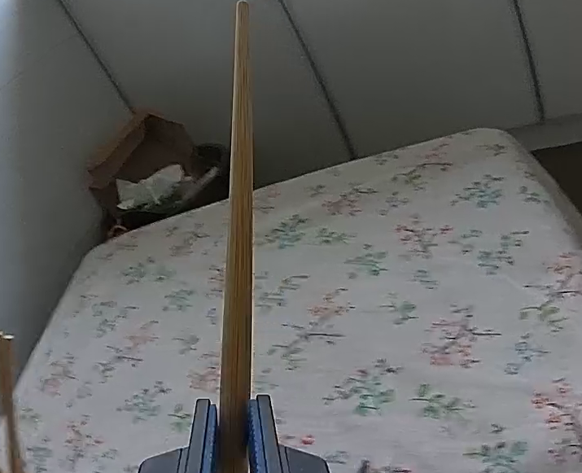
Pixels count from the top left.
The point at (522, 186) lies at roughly 16.8 in from the camera.
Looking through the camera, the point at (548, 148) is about 37.6 in away.
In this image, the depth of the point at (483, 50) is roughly 32.6 in.
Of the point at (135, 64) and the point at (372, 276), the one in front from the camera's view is the point at (372, 276).
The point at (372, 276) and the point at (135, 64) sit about 29.9 in from each other.
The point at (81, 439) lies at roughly 15.9 in from the camera.
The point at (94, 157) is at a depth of 35.2 in.
